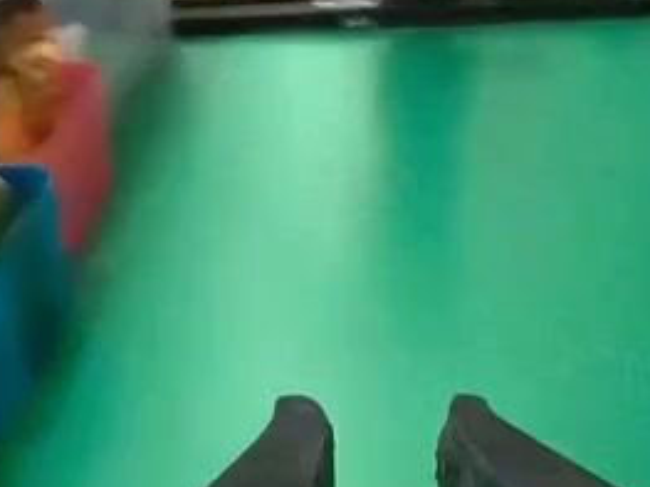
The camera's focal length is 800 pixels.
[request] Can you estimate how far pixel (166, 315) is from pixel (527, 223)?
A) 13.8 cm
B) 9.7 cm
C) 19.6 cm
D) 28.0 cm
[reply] C) 19.6 cm
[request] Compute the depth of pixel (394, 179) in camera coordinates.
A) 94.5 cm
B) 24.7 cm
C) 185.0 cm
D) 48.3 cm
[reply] D) 48.3 cm
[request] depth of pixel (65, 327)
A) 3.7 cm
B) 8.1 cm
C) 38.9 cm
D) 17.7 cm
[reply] C) 38.9 cm
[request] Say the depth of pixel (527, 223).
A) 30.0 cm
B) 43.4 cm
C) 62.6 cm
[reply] B) 43.4 cm
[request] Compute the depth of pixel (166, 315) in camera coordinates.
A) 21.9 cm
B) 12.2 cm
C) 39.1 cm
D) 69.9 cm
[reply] C) 39.1 cm
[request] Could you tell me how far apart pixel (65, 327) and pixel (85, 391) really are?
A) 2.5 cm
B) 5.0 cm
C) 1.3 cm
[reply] B) 5.0 cm
